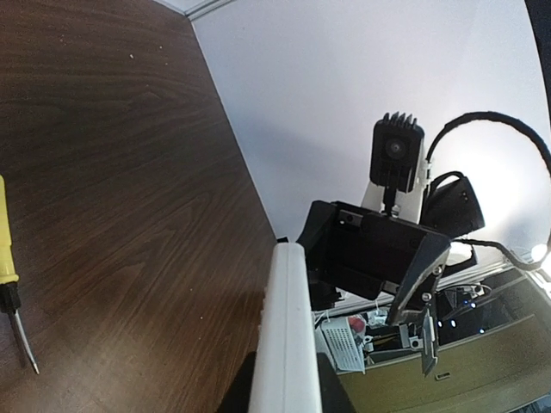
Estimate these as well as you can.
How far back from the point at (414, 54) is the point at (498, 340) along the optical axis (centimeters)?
155.1 cm.
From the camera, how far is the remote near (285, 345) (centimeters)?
7.4 cm.
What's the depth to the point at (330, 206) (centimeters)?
22.1 cm.
